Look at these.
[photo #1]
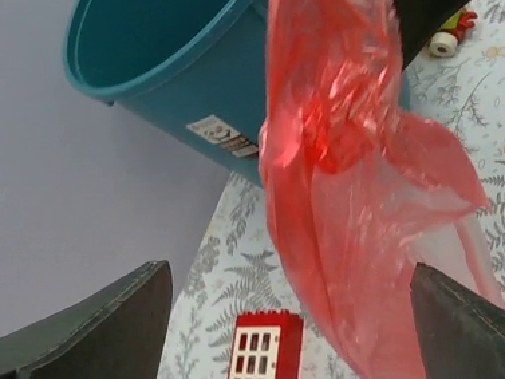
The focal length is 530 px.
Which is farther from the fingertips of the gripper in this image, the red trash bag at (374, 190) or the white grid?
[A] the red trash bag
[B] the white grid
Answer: [B]
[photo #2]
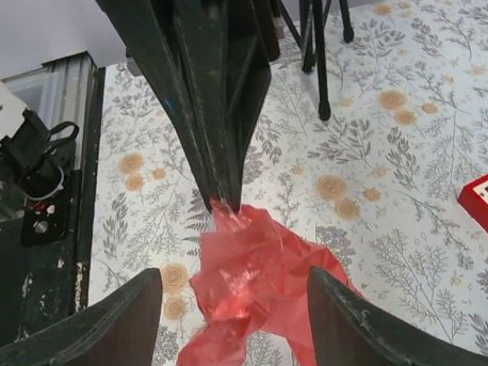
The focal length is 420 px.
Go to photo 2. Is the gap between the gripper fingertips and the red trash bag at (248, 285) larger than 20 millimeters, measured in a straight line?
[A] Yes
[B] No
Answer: [B]
